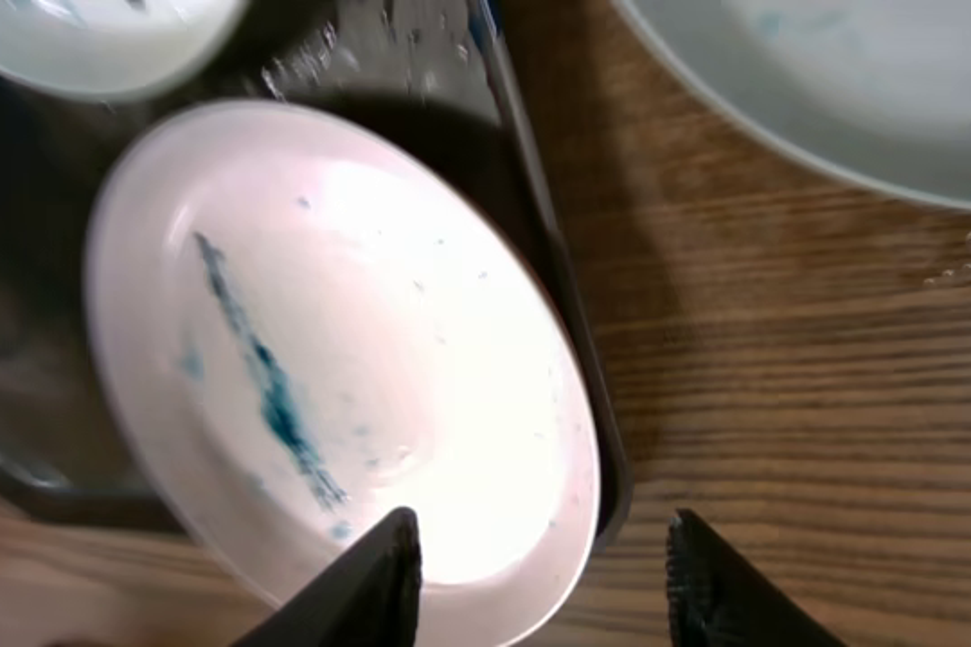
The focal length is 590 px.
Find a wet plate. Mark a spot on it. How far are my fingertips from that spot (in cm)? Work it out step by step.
Where the fingertips would meet: at (542, 535), depth ≈ 9.5 cm
Wet plate: at (342, 380), depth ≈ 19.6 cm
Ahead = object depth - fingertip depth = 19.6 - 9.5 = 10.1 cm
Right of the fingertips ≈ -6.7 cm
Down from the fingertips ≈ -1.5 cm
Distance = sqrt(ahead^2 + right^2 + down^2) = sqrt(10.1^2 + (-6.7)^2 + (-1.5)^2) = 12.2 cm
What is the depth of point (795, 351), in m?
0.146
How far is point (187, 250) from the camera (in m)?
0.191
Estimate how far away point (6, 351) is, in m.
0.272
